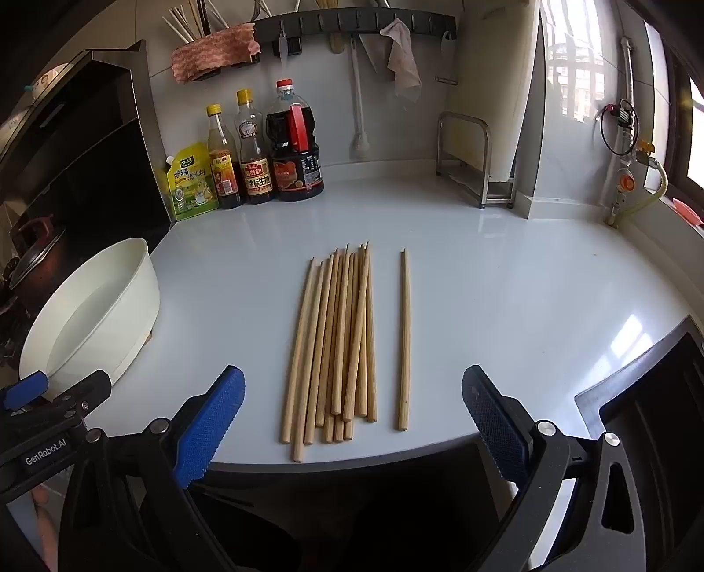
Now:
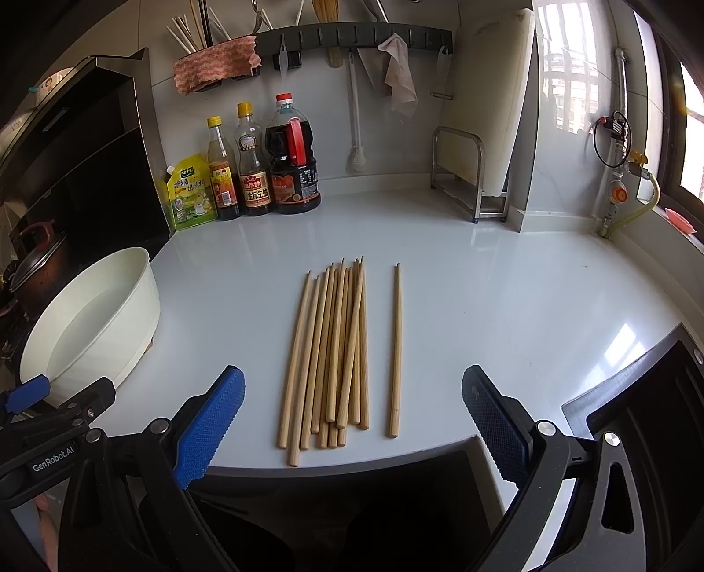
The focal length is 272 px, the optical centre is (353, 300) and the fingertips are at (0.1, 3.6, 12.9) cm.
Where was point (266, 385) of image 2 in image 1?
[269, 378]
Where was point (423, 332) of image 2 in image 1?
[431, 320]
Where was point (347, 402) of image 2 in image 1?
[353, 394]
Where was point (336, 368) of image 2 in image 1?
[341, 359]
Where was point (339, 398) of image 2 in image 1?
[345, 390]
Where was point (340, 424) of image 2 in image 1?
[347, 417]
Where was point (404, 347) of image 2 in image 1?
[413, 336]
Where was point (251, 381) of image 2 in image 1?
[253, 374]
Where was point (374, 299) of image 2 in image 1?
[380, 287]
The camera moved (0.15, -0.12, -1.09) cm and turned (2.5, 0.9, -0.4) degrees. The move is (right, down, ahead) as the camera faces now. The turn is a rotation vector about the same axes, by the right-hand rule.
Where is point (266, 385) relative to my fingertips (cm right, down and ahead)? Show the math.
Match in image 1: (269, 378)
Lens distortion: small
Without the rotation = (269, 378) rotated by (-2.5, -0.9, 0.4) degrees = (263, 391)
Disparity in y = 391 − 385 = 6 px, too small to triangulate
Depth ≈ 23.7 cm
Right of the camera ≈ -8.1 cm
Down from the camera ≈ 8.0 cm
From the fingertips = (right, down, depth) − fingertips = (-8.1, 8.0, 23.7) − (0.1, 3.6, 12.9) = (-8.2, 4.4, 10.8) cm
Would the fingertips close on that exact spot? no
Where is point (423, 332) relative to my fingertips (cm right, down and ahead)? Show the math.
Match in image 1: (431, 320)
Lens distortion: small
Without the rotation = (431, 320) rotated by (-2.5, -0.9, 0.4) degrees = (427, 332)
Disparity in x = 427 − 423 = 4 px, too small to triangulate
Depth ≈ 27.5 cm
Right of the camera ≈ 7.3 cm
Down from the camera ≈ 3.4 cm
From the fingertips = (right, down, depth) − fingertips = (7.3, 3.4, 27.5) − (0.1, 3.6, 12.9) = (7.2, -0.2, 14.6) cm
Would the fingertips close on that exact spot? no
